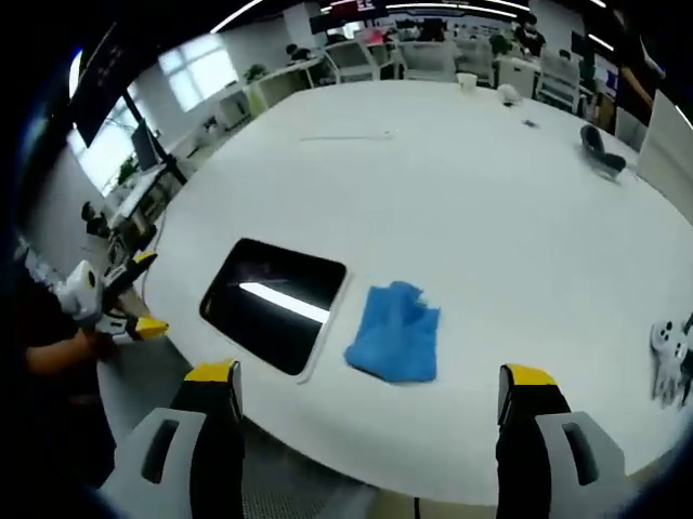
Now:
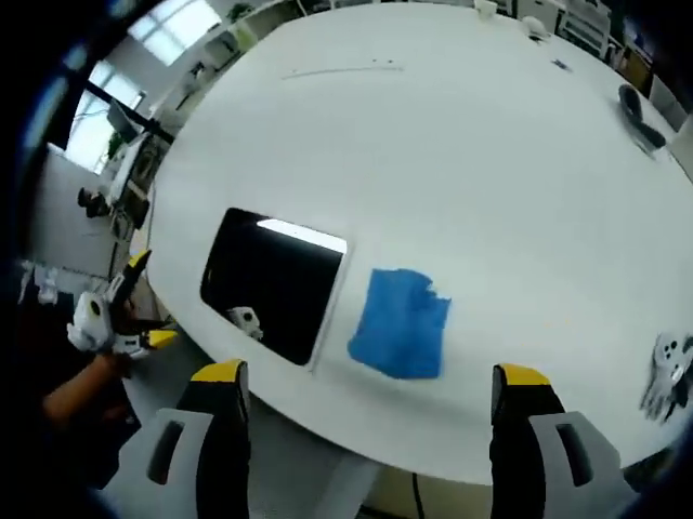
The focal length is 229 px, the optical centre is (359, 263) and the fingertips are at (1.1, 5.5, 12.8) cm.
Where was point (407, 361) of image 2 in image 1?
[403, 365]
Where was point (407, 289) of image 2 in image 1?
[401, 298]
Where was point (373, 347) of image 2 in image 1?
[369, 353]
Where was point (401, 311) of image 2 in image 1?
[396, 318]
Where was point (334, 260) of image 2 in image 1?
[334, 284]
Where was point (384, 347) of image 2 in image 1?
[381, 353]
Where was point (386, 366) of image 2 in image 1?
[382, 370]
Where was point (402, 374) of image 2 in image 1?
[398, 378]
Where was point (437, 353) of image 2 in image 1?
[432, 357]
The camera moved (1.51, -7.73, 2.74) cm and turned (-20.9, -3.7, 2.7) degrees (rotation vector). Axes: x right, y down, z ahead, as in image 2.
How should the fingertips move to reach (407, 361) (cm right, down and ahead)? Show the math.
Match in image 1: (403, 365)
Lens distortion: small
Corrected for the turn = (403, 365) rotated by (20.9, 3.7, -2.7) degrees = (417, 274)
Disparity in y = 274 - 361 = -87 px
Pixels from centre = 274 - 263 = 11 px
Depth = (focal length × move down - pixels from centre × move ahead) / disparity = (229 × (-7.73) - 11 × 2.74) / (-87) = (-1770.17 - 30.14) / (-87) = -1800.31 / (-87) = 20.7 cm
Right of the camera ≈ 4.7 cm
Down from the camera ≈ 9.7 cm
Offset = (right, down, depth) - fingertips = (4.7, 9.7, 20.7) - (1.1, 5.5, 12.8) = (3.6, 4.2, 7.9) cm
If I closed now, would that point be between the fingertips? no
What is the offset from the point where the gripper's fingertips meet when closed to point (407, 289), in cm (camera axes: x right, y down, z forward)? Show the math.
Match in image 1: (401, 298)
Lens distortion: small
Corrected for the turn = (401, 298) rotated by (20.9, 3.7, -2.7) degrees = (417, 211)
Disparity in y = 211 - 289 = -78 px
Pixels from centre = 211 - 263 = -52 px
Depth = (focal length × move down - pixels from centre × move ahead) / disparity = (229 × (-7.73) - (-52) × 2.74) / (-78) = (-1770.17 - (-142.48)) / (-78) = -1627.69 / (-78) = 20.9 cm
Right of the camera = (x - centre x) × depth / focal length = (407 - 359) × 20.9 / 229 = 4.4 cm
Down from the camera = (y - centre y) × depth / focal length = (289 - 263) × 20.9 / 229 = 2.4 cm
Offset = (right, down, depth) - fingertips = (4.4, 2.4, 20.9) - (1.1, 5.5, 12.8) = (3.3, -3.1, 8.1) cm
If I closed now, would that point be between the fingertips? no
